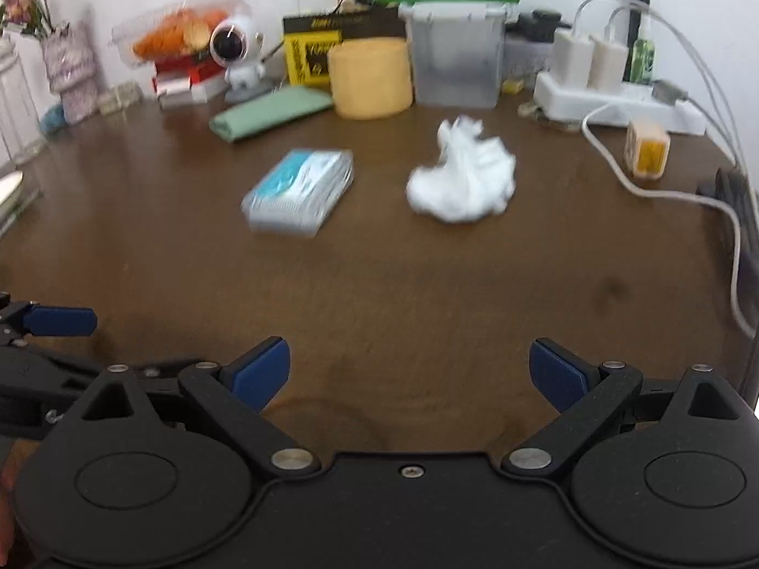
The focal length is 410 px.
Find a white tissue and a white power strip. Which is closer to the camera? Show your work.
White tissue: at (471, 183), depth ≈ 25.6 cm
White power strip: at (562, 104), depth ≈ 35.5 cm
Compare the depths: 25.6 < 35.5
Answer: white tissue
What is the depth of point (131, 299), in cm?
22.4
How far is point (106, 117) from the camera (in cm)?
62.1
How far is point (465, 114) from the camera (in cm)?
40.8
